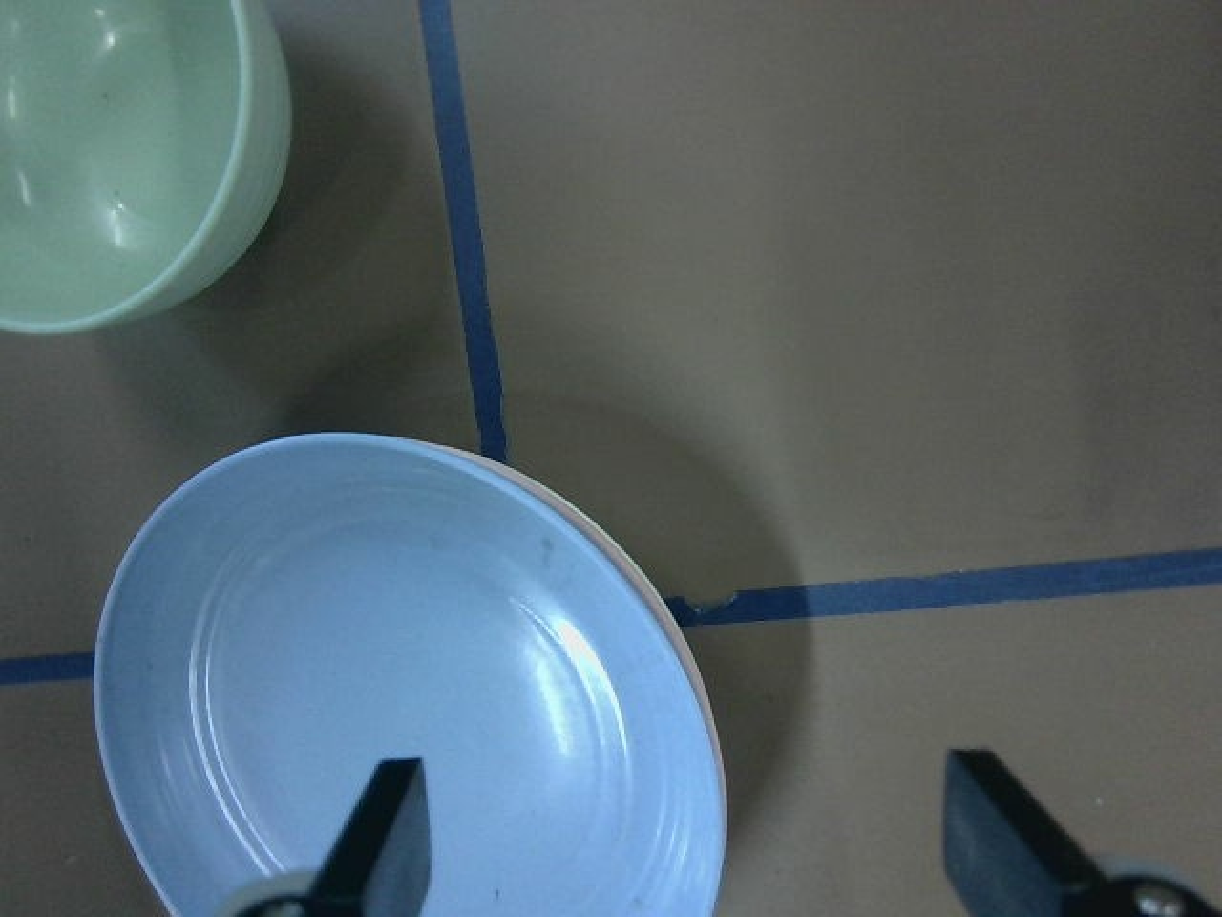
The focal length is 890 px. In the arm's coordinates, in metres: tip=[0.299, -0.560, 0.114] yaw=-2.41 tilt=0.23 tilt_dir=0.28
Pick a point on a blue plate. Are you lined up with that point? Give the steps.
Blue plate: at (340, 602)
Where the gripper would land: (734, 641)
Offset right in the picture ≈ -0.126 m
Offset up in the picture ≈ 0.012 m
Picture right, in the arm's axes = (cos(yaw), sin(yaw)) = (cos(-2.41), sin(-2.41)) = (-0.744, -0.668)
Picture up, in the arm's axes = (-sin(yaw), cos(yaw)) = (0.668, -0.744)
Move = offset right · picture right + offset up · picture up = -0.126 · (-0.744, -0.668) + 0.012 · (0.668, -0.744) = (0.102, 0.075) m
Goal = tip + move = (0.299, -0.560) + (0.102, 0.075) = (0.401, -0.485) m
Distance to move = √(0.102² + 0.075²) = 0.127 m
Lined up (within 0.02 m)? 0.127 ≥ 0.02, so no
